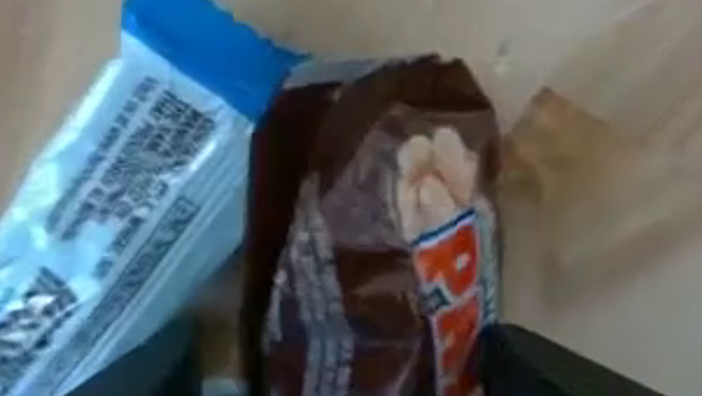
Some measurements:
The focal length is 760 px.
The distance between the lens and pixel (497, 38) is 10.9 centimetres.
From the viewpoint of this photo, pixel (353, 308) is 9.1 centimetres away.
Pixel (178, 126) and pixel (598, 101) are 6.0 centimetres apart.
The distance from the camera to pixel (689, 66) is 11.3 centimetres.
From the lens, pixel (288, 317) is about 9.3 centimetres away.
